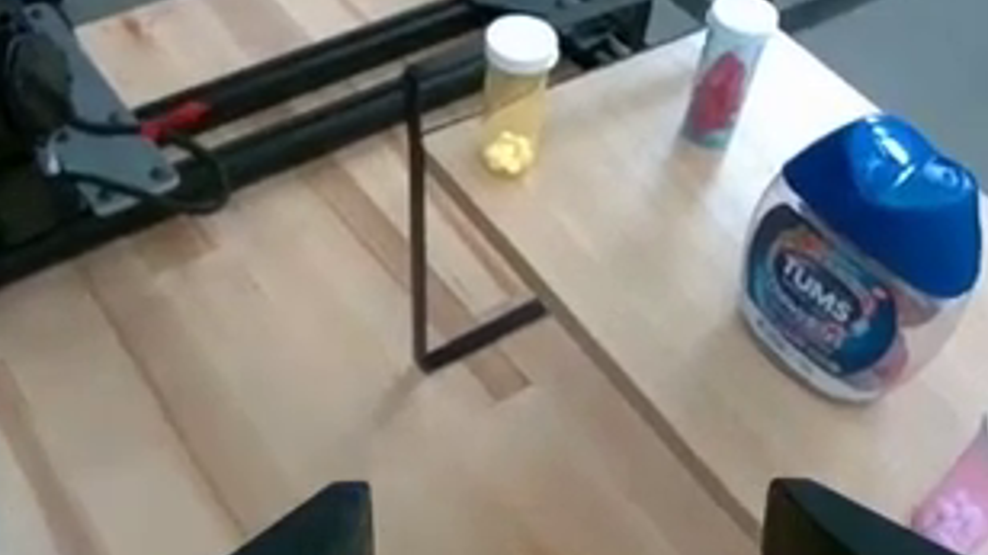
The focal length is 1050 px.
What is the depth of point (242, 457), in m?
0.507
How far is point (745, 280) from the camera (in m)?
0.382
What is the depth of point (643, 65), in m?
0.481
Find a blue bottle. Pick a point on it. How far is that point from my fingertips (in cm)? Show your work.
Where the fingertips would meet: at (598, 540), depth ≈ 10.9 cm
Blue bottle: at (864, 261), depth ≈ 32.4 cm
Forward = object depth - fingertip depth = 32.4 - 10.9 = 21.5 cm
Right of the fingertips ≈ 10.4 cm
Down from the fingertips ≈ -5.0 cm
Total distance = √(forward² + right² + down²) = √(21.5² + 10.4² + (-5.0)²) = 24.4 cm
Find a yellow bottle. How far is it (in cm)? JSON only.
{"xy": [524, 85], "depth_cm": 39.3}
